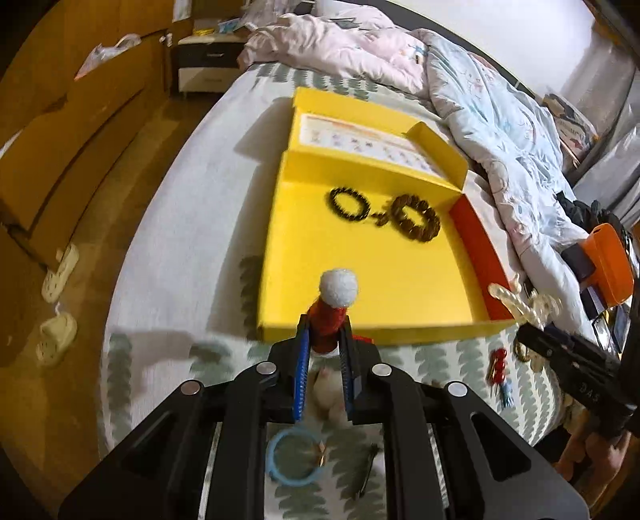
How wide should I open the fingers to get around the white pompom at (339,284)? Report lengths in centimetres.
1.4 cm
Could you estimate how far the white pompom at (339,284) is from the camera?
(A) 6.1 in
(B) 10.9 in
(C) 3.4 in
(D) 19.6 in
C
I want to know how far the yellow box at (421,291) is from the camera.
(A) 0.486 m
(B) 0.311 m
B
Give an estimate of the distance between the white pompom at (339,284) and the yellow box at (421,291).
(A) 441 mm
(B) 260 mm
B
